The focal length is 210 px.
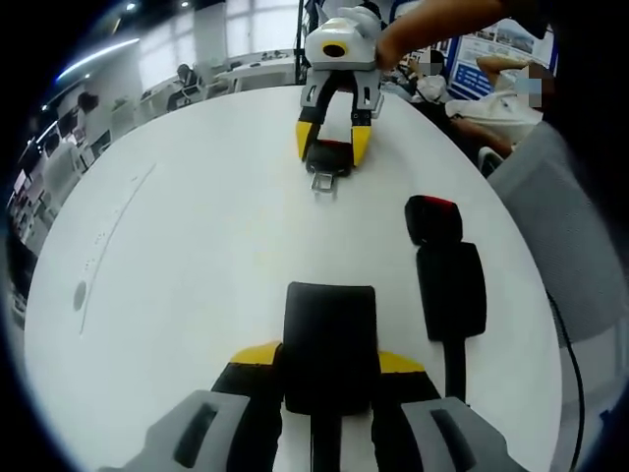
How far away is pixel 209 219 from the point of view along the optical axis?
0.597ft

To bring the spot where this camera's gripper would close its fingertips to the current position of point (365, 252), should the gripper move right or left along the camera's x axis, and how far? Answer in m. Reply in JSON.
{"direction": "right", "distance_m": 0.031}

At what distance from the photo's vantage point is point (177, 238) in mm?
169

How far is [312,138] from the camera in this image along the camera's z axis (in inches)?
8.86

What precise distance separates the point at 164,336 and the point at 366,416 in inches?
6.15

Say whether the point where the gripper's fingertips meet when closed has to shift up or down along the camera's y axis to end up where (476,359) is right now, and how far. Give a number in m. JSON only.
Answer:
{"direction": "down", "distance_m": 0.028}

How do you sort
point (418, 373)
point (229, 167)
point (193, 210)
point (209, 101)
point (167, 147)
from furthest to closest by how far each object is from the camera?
point (209, 101)
point (167, 147)
point (229, 167)
point (193, 210)
point (418, 373)

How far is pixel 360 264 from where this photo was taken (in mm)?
164

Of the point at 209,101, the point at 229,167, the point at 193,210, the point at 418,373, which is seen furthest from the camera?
the point at 209,101

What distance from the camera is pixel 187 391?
99 millimetres

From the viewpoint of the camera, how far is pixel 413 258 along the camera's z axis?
6.69 inches

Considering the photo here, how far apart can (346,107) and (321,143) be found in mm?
257

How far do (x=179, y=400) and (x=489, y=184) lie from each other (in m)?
0.483

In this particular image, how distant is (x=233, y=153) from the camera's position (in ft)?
0.819

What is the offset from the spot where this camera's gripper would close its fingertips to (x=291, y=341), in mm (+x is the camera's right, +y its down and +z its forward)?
(-20, -13, -16)

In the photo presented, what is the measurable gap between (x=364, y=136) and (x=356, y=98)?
54mm

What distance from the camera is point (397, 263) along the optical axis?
166mm

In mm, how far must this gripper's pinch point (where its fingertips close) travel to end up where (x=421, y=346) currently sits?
69

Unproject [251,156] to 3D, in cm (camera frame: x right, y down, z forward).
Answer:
(-9.6, -12.8, 24.4)

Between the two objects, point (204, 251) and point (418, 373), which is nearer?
point (418, 373)

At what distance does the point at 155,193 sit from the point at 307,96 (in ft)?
0.779

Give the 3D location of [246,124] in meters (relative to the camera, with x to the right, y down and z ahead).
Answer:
(-0.143, -0.238, 0.313)

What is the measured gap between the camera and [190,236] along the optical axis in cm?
17.0

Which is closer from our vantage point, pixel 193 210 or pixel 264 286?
pixel 264 286

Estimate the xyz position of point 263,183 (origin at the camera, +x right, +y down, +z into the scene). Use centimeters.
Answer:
(-6.5, -7.7, 21.3)

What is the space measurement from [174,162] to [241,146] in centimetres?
11.8
